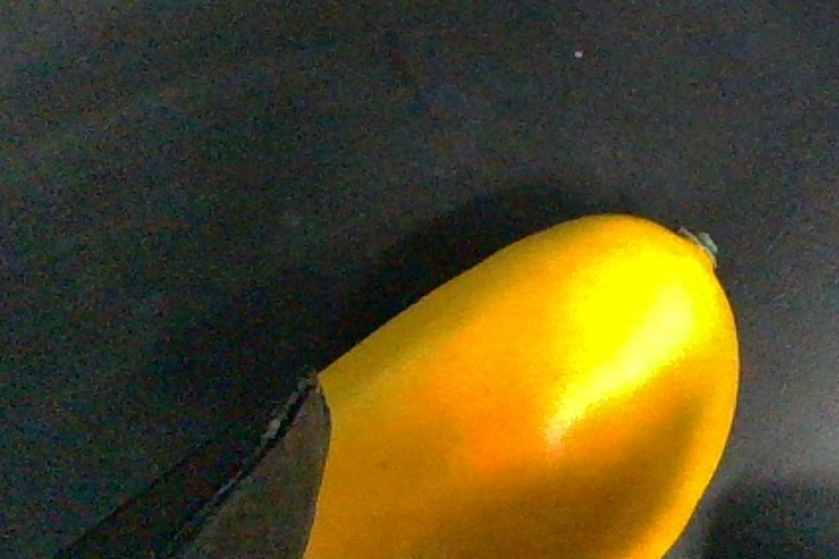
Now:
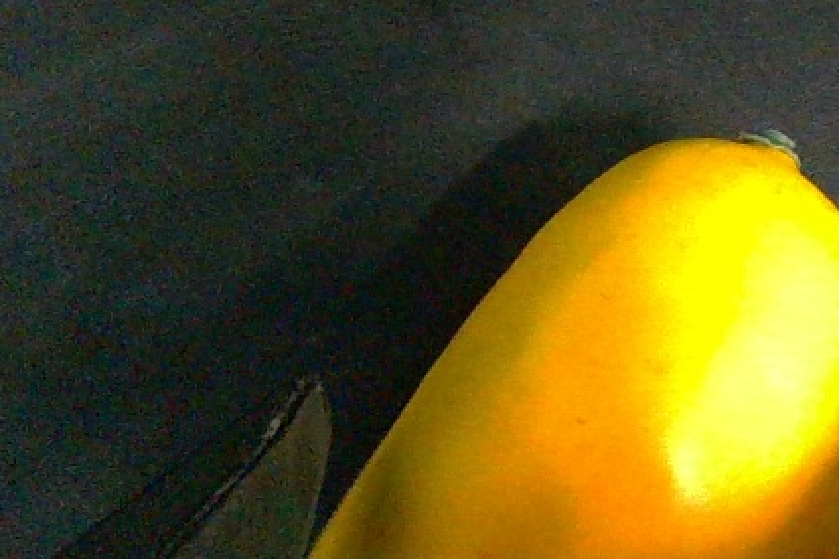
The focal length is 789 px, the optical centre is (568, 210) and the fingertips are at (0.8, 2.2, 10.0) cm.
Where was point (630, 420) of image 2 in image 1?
[525, 400]
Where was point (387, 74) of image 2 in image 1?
[364, 131]
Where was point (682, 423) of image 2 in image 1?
[564, 411]
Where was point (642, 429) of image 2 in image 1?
[534, 409]
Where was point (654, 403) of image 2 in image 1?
[546, 393]
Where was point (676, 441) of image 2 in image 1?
[557, 424]
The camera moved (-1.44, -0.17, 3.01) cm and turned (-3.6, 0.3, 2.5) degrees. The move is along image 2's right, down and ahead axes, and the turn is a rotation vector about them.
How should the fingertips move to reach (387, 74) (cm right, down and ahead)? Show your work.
Match in image 1: (364, 131)
Lens distortion: small
Without the rotation = (364, 131) rotated by (3.6, -0.3, -2.5) degrees = (354, 90)
Shift in x = 354 − 387 = -33 px
Pixels from centre = 354 − 568 = -214 px
Depth = (focal length × move right − pixels from centre × move ahead) ÷ shift = (789 × (-1.44) − (-214) × 3.01) ÷ (-33) = (-1136.16 − (-644.14)) ÷ (-33) = -492.02 ÷ (-33) = 14.9 cm
Right of the camera = (x − centre x) × depth ÷ focal length = (387 − 568) × 14.9 ÷ 789 = -3.4 cm
Down from the camera = (y − centre y) × depth ÷ focal length = (74 − 210) × 14.9 ÷ 789 = -2.6 cm
Offset = (right, down, depth) − fingertips = (-3.4, -2.6, 14.9) − (0.8, 2.2, 10.0) = (-4.2, -4.8, 4.9) cm
Between the fingers? no
